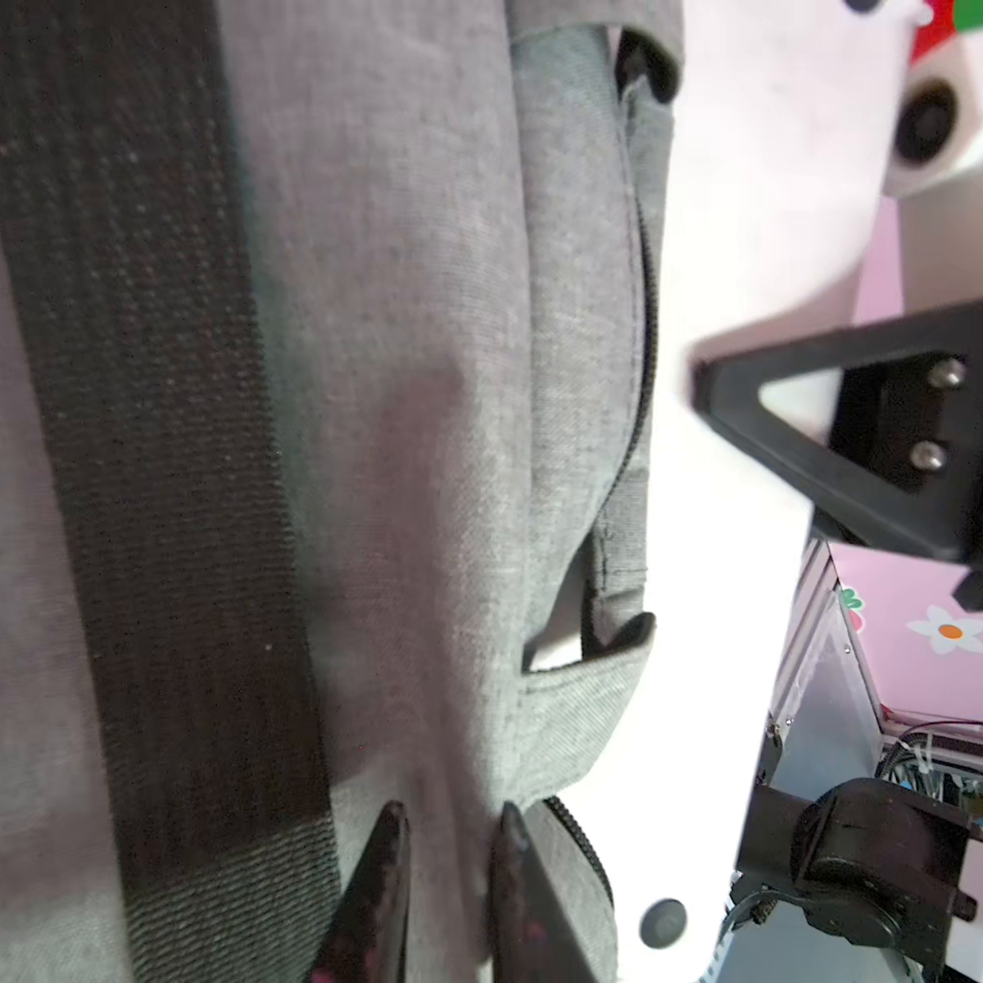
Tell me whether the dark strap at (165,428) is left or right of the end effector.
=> left
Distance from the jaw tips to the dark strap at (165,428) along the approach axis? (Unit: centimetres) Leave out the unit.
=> 1.7
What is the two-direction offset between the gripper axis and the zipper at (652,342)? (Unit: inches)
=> 1.7 to the right; 2.5 up
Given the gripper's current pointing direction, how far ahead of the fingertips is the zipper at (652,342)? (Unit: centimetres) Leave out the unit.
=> 6.3
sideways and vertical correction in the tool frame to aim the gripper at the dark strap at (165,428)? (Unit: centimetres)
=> 4.4 to the left; 6.1 up
